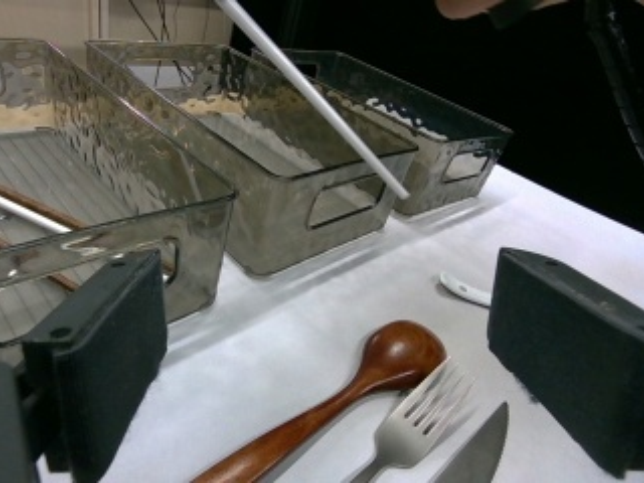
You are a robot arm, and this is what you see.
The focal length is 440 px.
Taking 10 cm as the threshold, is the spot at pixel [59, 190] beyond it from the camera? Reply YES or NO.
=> YES.
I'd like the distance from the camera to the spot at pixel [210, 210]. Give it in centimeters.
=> 20.4
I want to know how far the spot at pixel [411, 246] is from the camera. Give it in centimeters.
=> 37.3
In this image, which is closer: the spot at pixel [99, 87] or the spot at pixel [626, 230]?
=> spot at pixel [99, 87]
